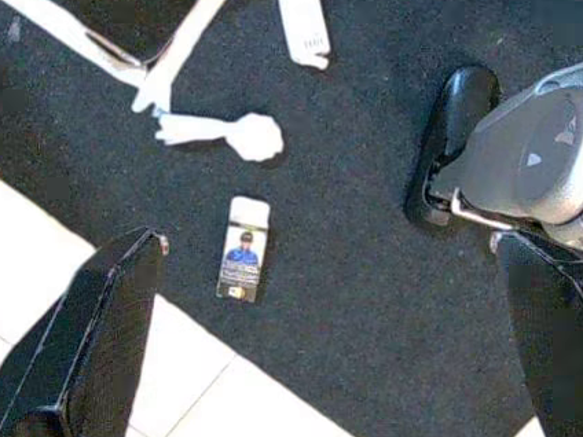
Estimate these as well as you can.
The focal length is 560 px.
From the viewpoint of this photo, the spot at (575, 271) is 8.8 centimetres away.
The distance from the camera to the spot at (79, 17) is 59.7 centimetres.
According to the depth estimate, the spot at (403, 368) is 71.5 centimetres from the camera.
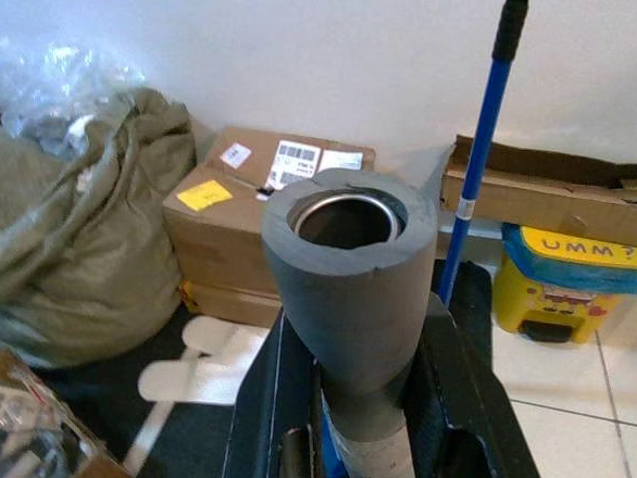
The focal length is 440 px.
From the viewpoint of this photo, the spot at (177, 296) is 97.8 centimetres away.
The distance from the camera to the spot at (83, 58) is 91.3 centimetres.
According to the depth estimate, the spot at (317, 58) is 87.0 centimetres from the camera.
